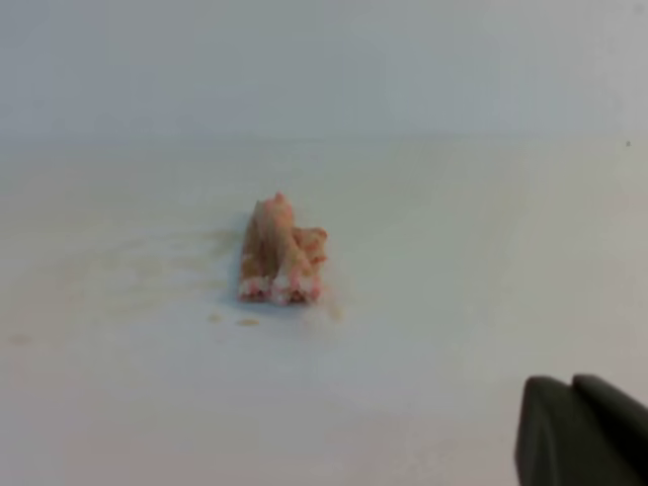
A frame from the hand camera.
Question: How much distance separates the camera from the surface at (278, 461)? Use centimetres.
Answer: 28.2 centimetres

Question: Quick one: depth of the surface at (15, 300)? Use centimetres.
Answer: 38.1 centimetres

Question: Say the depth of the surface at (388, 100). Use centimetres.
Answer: 59.6 centimetres

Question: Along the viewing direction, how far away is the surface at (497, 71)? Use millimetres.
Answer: 587 millimetres

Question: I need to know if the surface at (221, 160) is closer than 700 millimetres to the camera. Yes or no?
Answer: yes

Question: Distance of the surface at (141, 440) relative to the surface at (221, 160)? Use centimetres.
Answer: 31.8 centimetres

